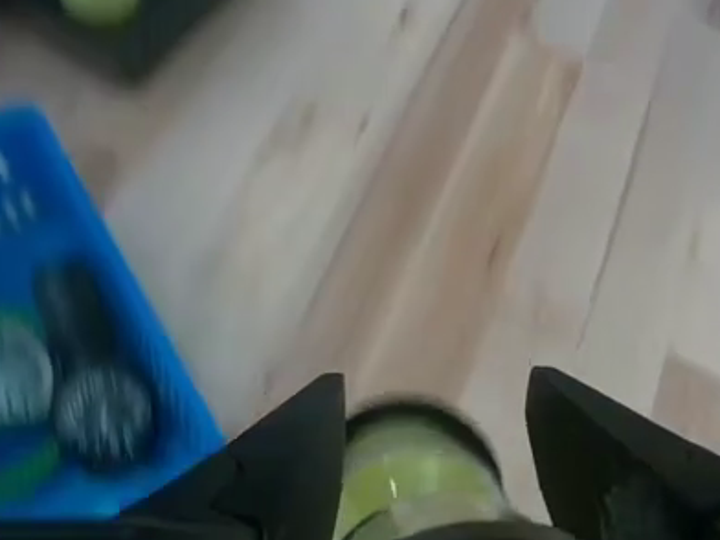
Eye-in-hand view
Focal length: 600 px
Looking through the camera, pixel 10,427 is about 21 centimeters away.
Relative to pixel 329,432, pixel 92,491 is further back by 13 centimeters.
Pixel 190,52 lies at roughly 30 centimeters from the camera.
